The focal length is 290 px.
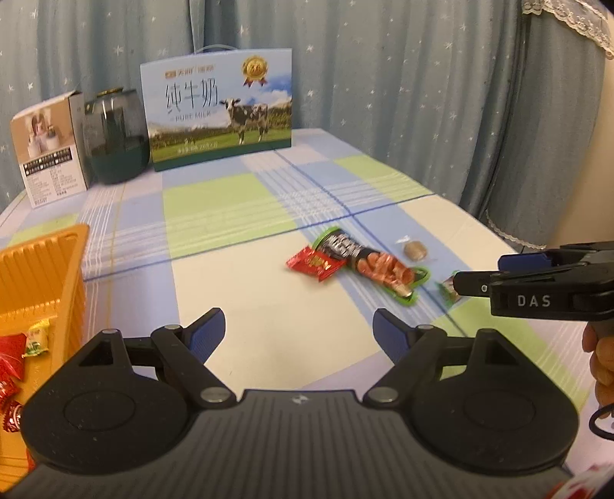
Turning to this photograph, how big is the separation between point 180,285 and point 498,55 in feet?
4.629

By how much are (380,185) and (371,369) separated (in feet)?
1.006

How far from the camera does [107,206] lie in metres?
0.371

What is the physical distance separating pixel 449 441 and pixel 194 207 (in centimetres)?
38.0

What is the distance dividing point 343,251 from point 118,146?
0.422 m

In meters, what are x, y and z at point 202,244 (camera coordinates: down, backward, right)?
(0.002, -0.306, -0.108)

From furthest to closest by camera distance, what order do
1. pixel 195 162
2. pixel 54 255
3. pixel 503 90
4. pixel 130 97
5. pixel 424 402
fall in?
pixel 503 90, pixel 195 162, pixel 130 97, pixel 54 255, pixel 424 402

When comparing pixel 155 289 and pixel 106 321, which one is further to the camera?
pixel 155 289

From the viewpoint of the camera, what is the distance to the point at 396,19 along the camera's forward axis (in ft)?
2.212

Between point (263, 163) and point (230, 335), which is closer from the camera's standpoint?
point (230, 335)

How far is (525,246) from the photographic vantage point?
3.308ft

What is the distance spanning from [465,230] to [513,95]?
110.5 centimetres

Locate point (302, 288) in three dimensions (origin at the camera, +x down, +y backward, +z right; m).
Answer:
(0.041, -0.260, 0.003)

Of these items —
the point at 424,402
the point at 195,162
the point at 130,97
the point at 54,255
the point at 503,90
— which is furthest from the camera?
the point at 503,90

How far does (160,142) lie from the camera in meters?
0.444

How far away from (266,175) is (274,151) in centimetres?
12.3

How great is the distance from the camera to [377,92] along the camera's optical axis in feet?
2.517

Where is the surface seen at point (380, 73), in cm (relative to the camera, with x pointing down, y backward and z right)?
(-51.9, -74.7, 24.9)

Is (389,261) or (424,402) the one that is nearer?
(424,402)

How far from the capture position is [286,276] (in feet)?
0.891

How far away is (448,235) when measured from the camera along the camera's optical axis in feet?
1.086

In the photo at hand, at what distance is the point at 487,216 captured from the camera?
1.166 metres

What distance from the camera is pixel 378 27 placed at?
637 mm
